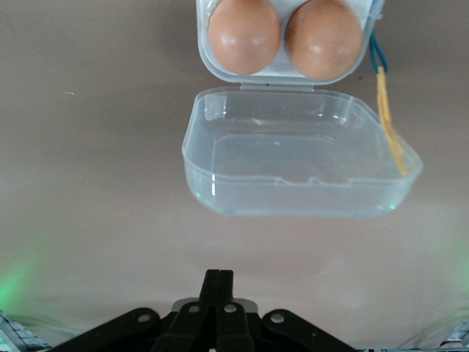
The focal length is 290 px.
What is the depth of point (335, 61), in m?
0.150
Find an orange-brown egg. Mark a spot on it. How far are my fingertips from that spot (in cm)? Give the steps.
Where the fingertips would meet: at (218, 286), depth: about 16.4 cm
Orange-brown egg: at (245, 31), depth: about 14.0 cm
Forward = object depth - fingertip depth = 14.0 - 16.4 = -2.4 cm
Right of the fingertips: about 1.4 cm
Down from the fingertips: about -13.6 cm
Distance = sqrt(forward^2 + right^2 + down^2) = sqrt((-2.4)^2 + 1.4^2 + (-13.6)^2) = 13.9 cm
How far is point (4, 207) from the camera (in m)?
0.305
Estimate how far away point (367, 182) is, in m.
0.195
